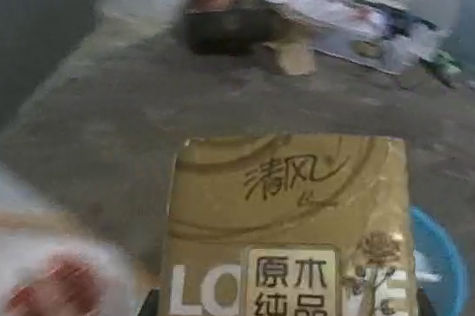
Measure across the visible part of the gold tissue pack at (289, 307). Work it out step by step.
Actual size ≈ 5.0 cm
Edge pixels: (161, 307), (416, 307)
Size in the image = 416 - 161 = 255 px
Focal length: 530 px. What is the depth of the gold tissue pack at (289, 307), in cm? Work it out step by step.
Distance from the camera = focal length × actual size / size in the image = 530 × 5.0 / 255 = 10.4 cm
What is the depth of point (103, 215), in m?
0.905
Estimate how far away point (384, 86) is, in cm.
134.1
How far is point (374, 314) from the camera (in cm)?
9.9
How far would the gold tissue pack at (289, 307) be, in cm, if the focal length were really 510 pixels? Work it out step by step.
Distance from the camera = focal length × actual size / size in the image = 510 × 5.0 / 255 = 10.0 cm
